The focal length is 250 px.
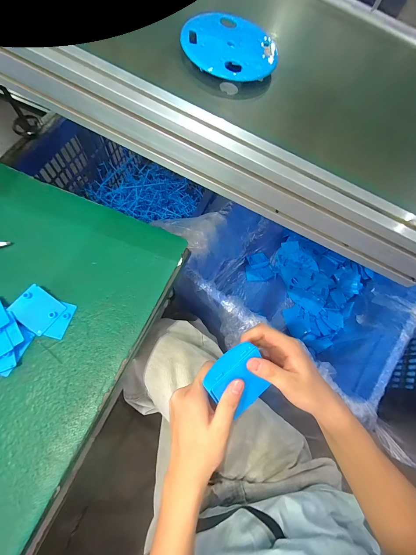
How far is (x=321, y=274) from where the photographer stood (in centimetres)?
88.6

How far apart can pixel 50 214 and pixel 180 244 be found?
23.7cm

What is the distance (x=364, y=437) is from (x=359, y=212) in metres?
0.255

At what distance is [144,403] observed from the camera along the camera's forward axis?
0.443 metres

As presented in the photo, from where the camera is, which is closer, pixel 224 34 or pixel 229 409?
pixel 229 409

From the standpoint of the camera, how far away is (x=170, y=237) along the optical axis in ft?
1.416

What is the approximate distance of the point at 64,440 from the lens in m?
0.312

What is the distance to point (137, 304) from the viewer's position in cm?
38.3

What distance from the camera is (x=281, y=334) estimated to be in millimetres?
268

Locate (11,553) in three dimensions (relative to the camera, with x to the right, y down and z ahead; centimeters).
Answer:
(-21.5, 30.2, 26.9)

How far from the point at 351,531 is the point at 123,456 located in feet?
2.825

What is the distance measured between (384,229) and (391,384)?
0.519 meters

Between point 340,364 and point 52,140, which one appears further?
point 52,140

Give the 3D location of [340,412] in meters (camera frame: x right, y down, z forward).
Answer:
(0.140, 0.143, 0.260)

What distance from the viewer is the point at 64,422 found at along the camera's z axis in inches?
12.60

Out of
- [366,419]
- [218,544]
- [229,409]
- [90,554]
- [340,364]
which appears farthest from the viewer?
[90,554]

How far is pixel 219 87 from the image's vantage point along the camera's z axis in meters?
0.338

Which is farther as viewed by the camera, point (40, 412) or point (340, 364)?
point (340, 364)

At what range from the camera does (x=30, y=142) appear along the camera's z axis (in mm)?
802

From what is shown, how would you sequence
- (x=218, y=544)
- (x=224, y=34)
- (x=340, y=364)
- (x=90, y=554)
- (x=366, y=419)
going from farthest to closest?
(x=90, y=554) → (x=340, y=364) → (x=366, y=419) → (x=224, y=34) → (x=218, y=544)

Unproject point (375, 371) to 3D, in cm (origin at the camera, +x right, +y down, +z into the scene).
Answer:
(34.1, 19.0, 50.0)

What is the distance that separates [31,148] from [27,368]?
0.787 meters

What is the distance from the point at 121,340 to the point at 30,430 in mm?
149
